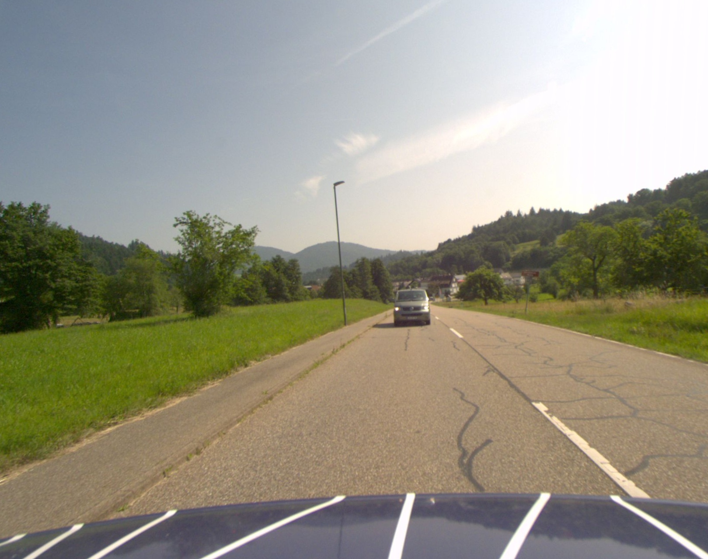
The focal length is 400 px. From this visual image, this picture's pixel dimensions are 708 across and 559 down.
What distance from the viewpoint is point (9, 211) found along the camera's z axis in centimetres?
4984

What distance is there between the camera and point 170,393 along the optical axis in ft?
21.9

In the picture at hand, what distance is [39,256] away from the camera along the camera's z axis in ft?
168

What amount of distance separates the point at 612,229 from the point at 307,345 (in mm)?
40942

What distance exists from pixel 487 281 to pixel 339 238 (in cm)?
4243

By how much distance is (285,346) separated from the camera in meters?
12.3

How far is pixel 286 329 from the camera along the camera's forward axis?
17.1m

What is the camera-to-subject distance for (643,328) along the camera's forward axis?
1131 centimetres

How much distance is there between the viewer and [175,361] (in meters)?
10.4

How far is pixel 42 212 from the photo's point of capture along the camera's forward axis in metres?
51.5

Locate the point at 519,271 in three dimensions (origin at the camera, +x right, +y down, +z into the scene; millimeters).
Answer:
(10141, -480, 22844)

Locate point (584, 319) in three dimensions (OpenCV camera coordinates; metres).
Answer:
(10.16, 1.73, 16.04)

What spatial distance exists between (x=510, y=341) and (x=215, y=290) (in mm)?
18338

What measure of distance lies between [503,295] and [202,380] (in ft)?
184

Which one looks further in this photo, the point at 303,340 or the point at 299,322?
the point at 299,322

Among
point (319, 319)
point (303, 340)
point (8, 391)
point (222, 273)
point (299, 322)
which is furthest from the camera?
point (222, 273)

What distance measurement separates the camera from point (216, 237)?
78.4 ft

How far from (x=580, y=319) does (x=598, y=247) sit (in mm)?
31208

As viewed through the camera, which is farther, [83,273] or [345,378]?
[83,273]

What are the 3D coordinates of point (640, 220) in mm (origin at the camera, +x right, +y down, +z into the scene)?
(31462, -6512, 39562)

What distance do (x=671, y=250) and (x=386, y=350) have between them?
32.0m

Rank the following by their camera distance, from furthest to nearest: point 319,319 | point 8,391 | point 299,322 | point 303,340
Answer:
point 319,319 → point 299,322 → point 303,340 → point 8,391

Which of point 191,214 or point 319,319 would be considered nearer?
point 319,319
